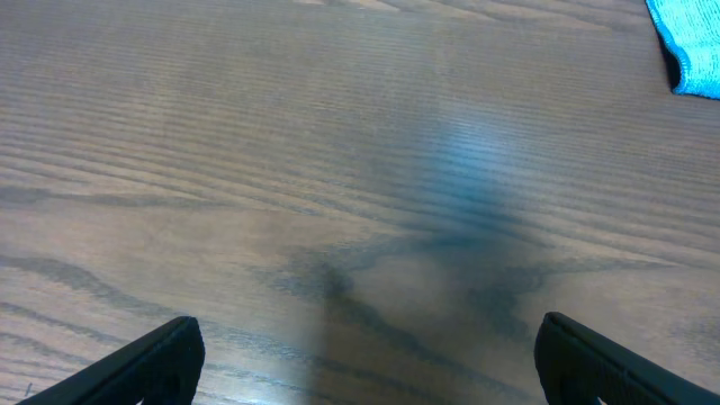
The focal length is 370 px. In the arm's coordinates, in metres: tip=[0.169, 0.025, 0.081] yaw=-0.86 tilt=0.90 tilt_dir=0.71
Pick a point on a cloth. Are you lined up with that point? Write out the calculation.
Cloth: pixel (686, 18)
Where the gripper would land, going straight down: (361, 353)
Error right in the image ~ 0.237 m
Error up in the image ~ 0.228 m
Image right, in the arm's axes = (cos(yaw), sin(yaw)) = (cos(-0.86), sin(-0.86)) = (0.652, -0.758)
Image up, in the arm's axes = (-sin(yaw), cos(yaw)) = (0.758, 0.652)
Move = error right * image right + error up * image up = 0.237 * (0.652, -0.758) + 0.228 * (0.758, 0.652) = (0.327, -0.031) m
Goal = tip + move = (0.169, 0.025) + (0.327, -0.031) = (0.496, -0.006) m
Distance to move = sqrt(0.327**2 + (-0.031)**2) = 0.328 m
Lined up (within 0.02 m)? 0.328 >= 0.02, so no
